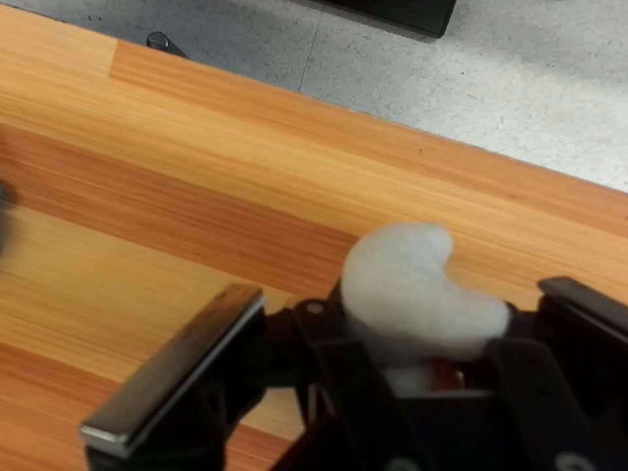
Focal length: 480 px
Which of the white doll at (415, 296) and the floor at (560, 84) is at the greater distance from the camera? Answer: The farther one is the floor.
